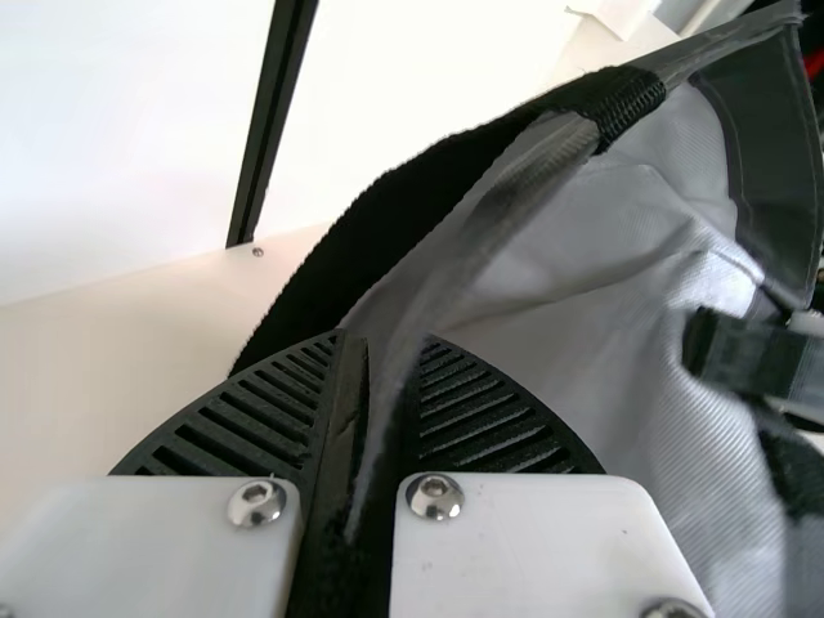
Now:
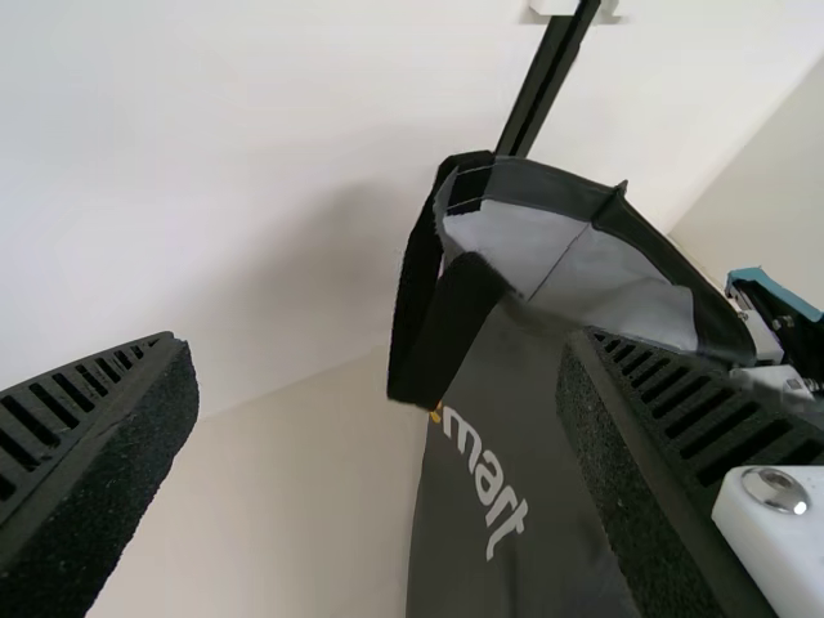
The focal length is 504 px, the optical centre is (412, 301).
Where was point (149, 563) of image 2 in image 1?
out of view
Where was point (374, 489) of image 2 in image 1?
[168, 370]
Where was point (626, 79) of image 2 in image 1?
[369, 27]
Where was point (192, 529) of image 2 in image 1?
out of view
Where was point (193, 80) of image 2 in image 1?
out of view
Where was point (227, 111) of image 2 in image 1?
out of view
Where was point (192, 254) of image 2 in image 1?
out of view
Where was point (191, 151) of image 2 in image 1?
out of view
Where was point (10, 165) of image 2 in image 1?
out of view
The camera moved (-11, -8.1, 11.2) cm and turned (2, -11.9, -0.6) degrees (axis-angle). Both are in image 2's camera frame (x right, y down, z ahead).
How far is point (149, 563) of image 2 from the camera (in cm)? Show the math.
In image 1: out of view, so can't triangulate
Depth ≈ 37.8 cm
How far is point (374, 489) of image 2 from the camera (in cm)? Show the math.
In image 1: (168, 370)
Lens distortion: small
With the camera's turn undone = (168, 370) rotated by (-2, 11.9, 0.6) degrees = (285, 380)
Parallax in y = 380 - 489 = -109 px
Pixels from centre = 380 - 301 = 79 px
Depth = (focal length · move down - pixels from centre · move ahead) / parallax = (504 · (-8.1) - 79 · 11.2) / (-109) = (-4082.4 - 884.8) / (-109) = -4967.2 / (-109) = 45.6 cm
